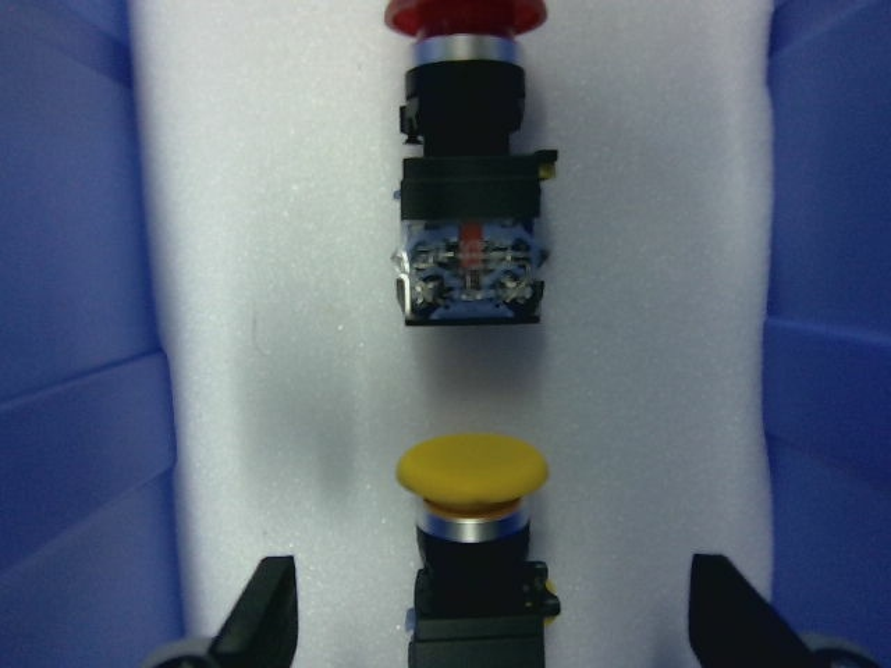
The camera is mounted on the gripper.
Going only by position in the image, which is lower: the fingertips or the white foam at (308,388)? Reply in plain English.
The fingertips are lower in the image.
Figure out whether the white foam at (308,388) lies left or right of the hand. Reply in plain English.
To grasp the white foam at (308,388), the jaws have to slide left.
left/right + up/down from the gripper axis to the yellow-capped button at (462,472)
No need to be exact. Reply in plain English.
To center the yellow-capped button at (462,472) on the tool axis, the gripper moves 1 cm to the left and 2 cm up.
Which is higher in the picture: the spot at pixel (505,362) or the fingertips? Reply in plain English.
The spot at pixel (505,362) is higher in the picture.
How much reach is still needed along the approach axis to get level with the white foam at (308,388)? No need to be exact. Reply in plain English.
Along the tool axis, the white foam at (308,388) sits beyond the tool tip by 3 cm.
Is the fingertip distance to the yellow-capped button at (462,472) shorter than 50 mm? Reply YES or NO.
YES.
